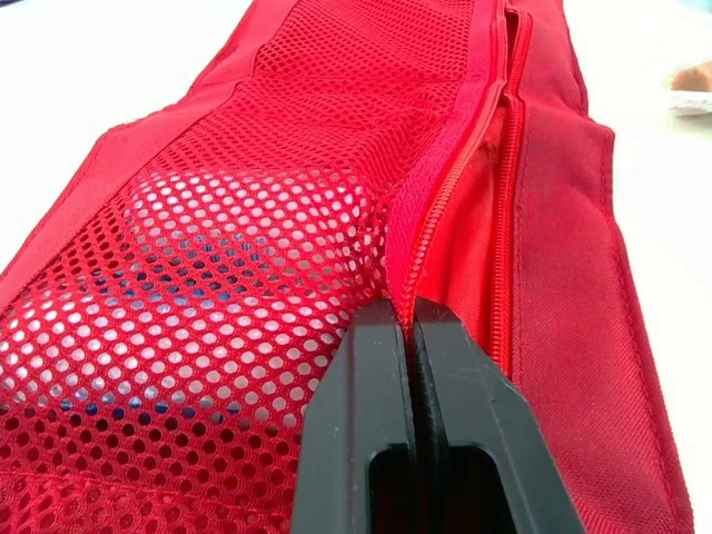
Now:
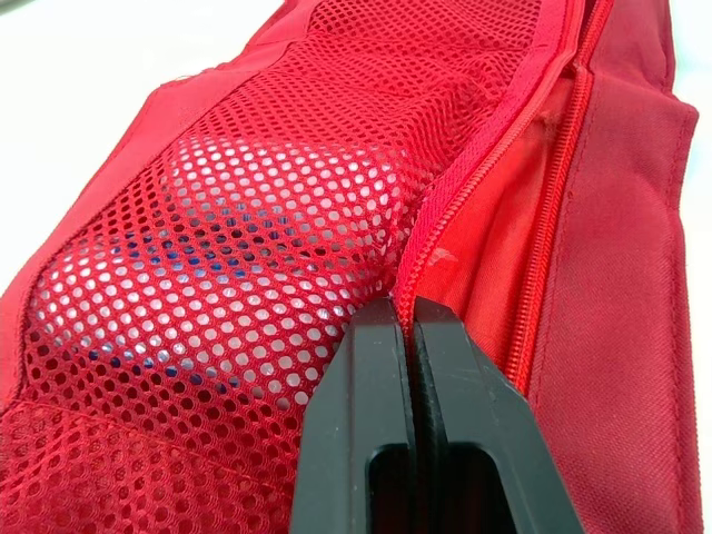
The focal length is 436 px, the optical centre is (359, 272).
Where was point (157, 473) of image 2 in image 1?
moved
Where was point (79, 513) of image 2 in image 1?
out of view
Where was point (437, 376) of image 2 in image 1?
on the gripper
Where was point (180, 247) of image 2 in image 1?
moved
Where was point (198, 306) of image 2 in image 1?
moved
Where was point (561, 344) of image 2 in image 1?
moved
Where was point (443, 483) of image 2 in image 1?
on the gripper
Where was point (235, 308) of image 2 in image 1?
moved
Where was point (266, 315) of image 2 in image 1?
moved
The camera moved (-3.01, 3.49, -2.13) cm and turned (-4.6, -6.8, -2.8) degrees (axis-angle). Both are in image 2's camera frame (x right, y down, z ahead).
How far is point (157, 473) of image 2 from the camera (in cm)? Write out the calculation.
In image 1: it moved, so can't triangulate
Estimated depth ≈ 8.5 cm
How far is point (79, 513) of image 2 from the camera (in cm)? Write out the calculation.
In image 1: out of view, so can't triangulate
Estimated depth ≈ 8.2 cm
